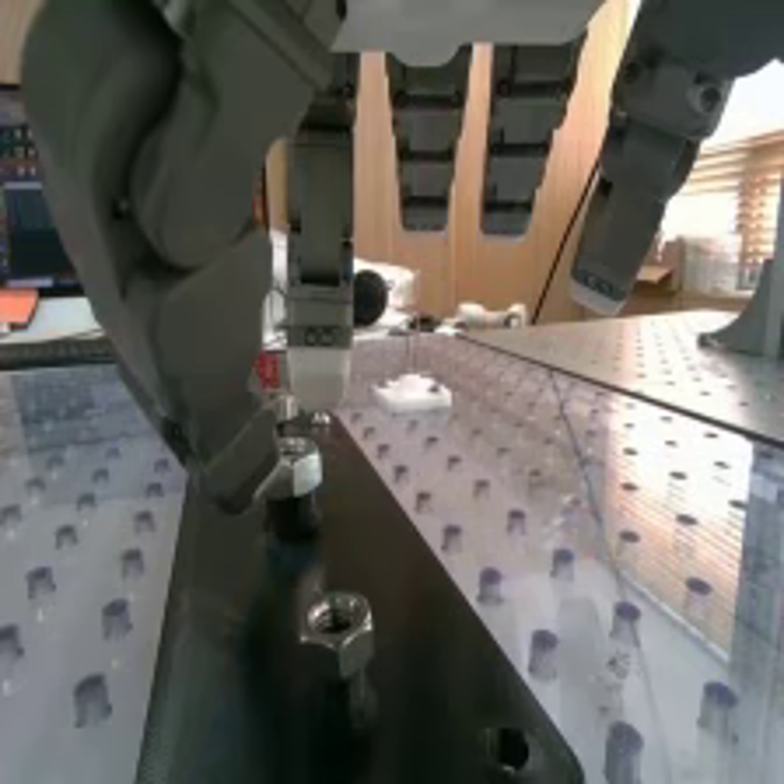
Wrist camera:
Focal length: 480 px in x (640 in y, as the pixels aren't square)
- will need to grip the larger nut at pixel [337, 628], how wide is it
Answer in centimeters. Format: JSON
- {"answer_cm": 1.2}
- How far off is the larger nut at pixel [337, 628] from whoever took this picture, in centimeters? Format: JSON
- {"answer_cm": 9.0}
